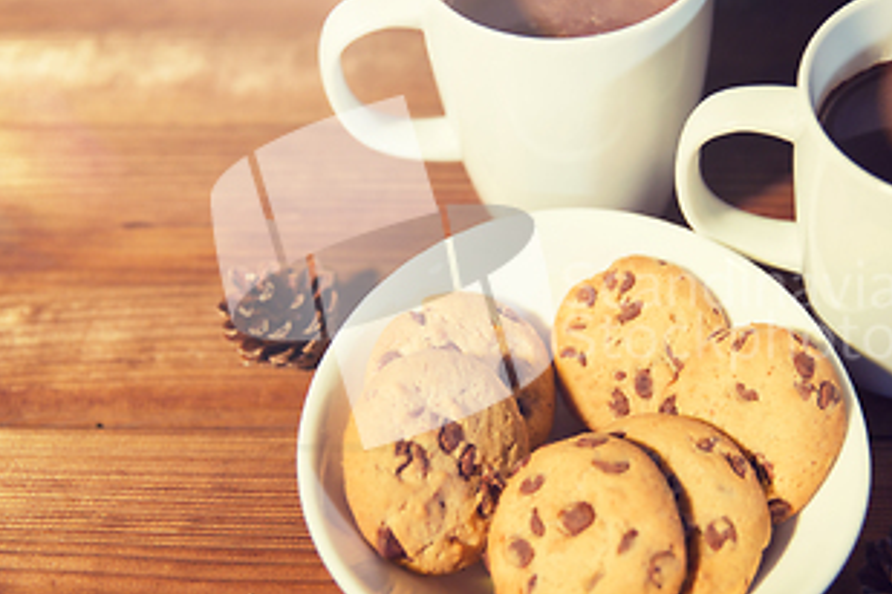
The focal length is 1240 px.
From the lens, pixel (114, 252) is about forty-three centimetres away.
From the lens, the cookie on plate at (431, 459) is about thirty-two centimetres away.
From the lens, pixel (191, 304) is about forty-one centimetres away.
